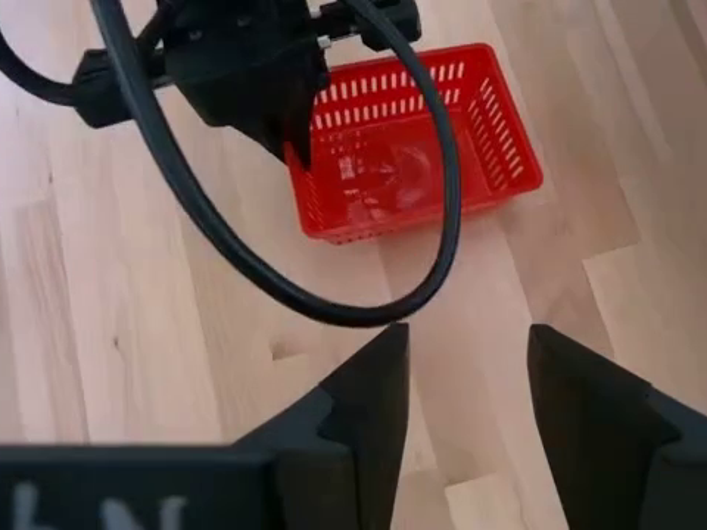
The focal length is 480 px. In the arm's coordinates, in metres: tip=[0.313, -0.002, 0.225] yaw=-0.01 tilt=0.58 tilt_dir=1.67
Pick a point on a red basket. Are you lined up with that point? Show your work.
Red basket: at (368, 192)
Spot straight below the gripper: (462, 364)
Offset right in the picture: about -0.069 m
Offset up in the picture: about 0.126 m
Picture right, in the arm's axes = (cos(yaw), sin(yaw)) = (cos(-0.01), sin(-0.01)) = (1.000, -0.010)
Picture up, in the arm's axes = (-sin(yaw), cos(yaw)) = (0.010, 1.000)
Move = offset right * picture right + offset up * picture up = -0.069 * (1.000, -0.010) + 0.126 * (0.010, 1.000) = (-0.068, 0.127) m
Goal = tip + move = (0.313, -0.002) + (-0.068, 0.127) = (0.245, 0.125) m
Length of the move = sqrt((-0.068)^2 + 0.127^2) = 0.144 m
Lined up (within 0.02 m)? 0.144 >= 0.02, so no
